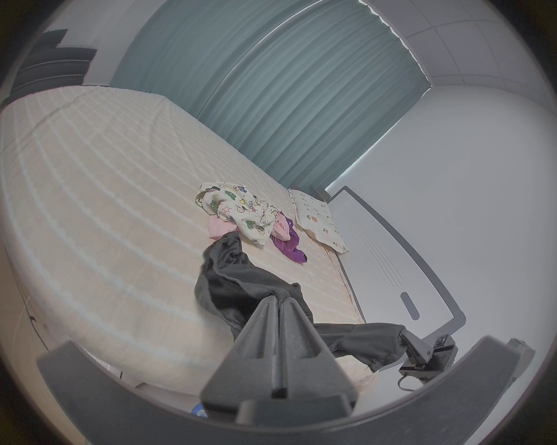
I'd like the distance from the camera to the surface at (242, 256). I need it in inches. 15.1 inches
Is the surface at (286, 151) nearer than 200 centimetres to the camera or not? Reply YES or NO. YES
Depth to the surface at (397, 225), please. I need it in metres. 0.818 metres
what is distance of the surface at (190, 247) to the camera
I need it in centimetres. 33.1 centimetres
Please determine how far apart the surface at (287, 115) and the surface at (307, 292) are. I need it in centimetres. 162.2 centimetres
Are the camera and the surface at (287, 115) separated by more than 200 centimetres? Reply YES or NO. NO
